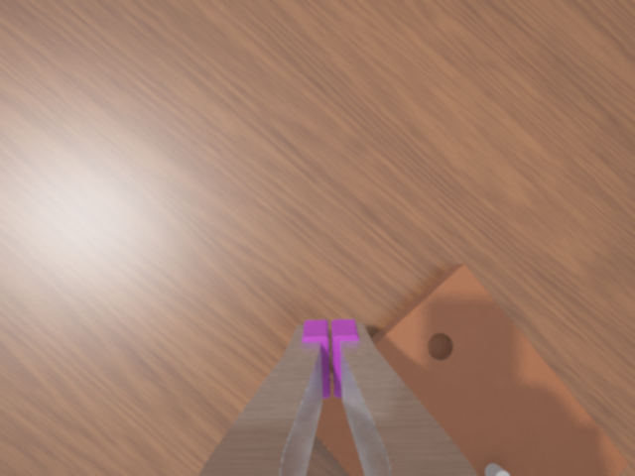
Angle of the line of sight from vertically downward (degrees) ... 9 degrees
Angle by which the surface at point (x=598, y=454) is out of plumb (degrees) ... 90 degrees
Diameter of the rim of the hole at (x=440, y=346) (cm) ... 1 centimetre
